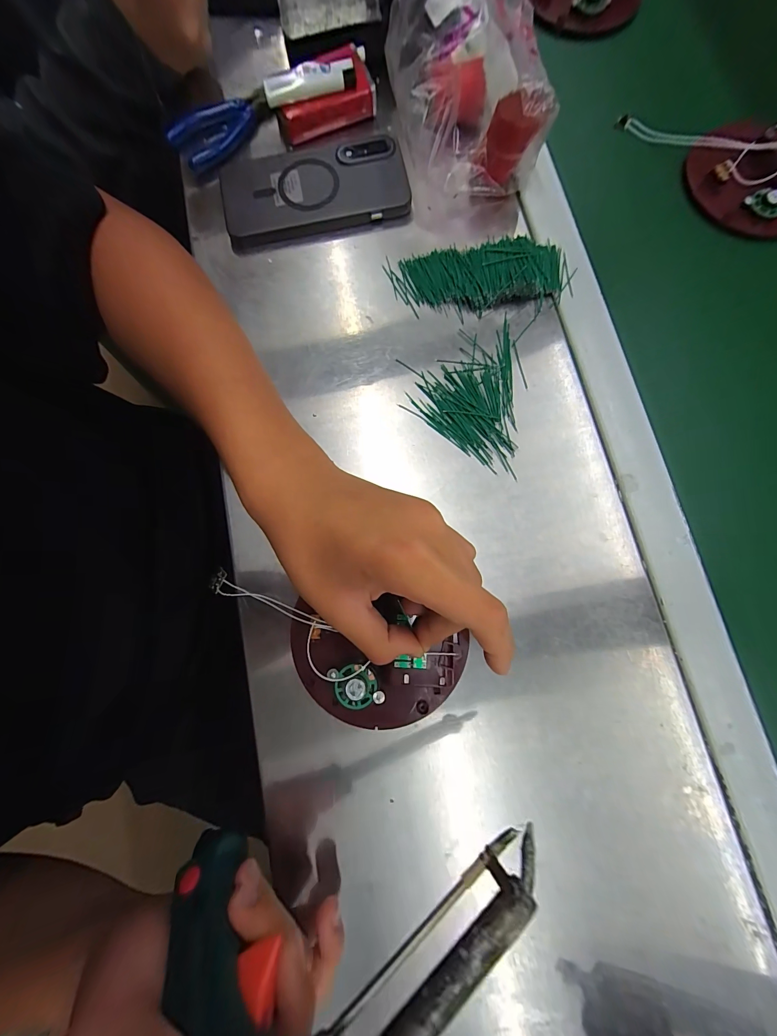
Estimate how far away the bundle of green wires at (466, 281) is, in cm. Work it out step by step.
Edge pixels: (395, 294), (566, 263)
Actual size across the line of sight: about 14.7 cm
Size in the image = sqrt((566 - 395)^2 + (294 - 263)^2) = 174 px
Focal length: about 340 px
Depth = focal length * actual size / size in the image = 340 * 14.7 / 174 = 28.7 cm
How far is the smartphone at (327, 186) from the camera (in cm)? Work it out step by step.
Edge pixels: (223, 209), (406, 171)
Actual size across the line of sight: about 16.7 cm
Size in the image = sqrt((406 - 223)^2 + (209 - 171)^2) = 187 px
Depth = focal length * actual size / size in the image = 340 * 16.7 / 187 = 30.4 cm
